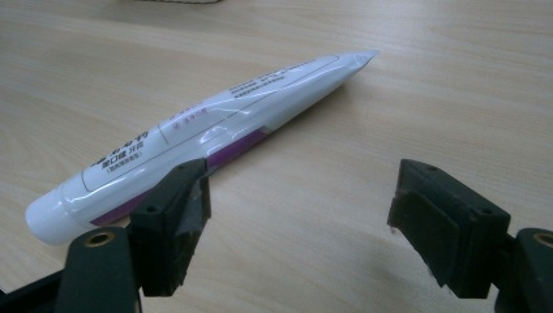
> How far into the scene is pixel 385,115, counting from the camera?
Pixel 385,115 is at a depth of 16.3 cm.
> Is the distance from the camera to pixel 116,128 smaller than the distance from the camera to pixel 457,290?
No.
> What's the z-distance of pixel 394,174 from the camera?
Pixel 394,174 sits 14.3 cm from the camera.
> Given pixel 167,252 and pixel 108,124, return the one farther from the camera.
Of pixel 167,252 and pixel 108,124, the more remote from the camera is pixel 108,124.
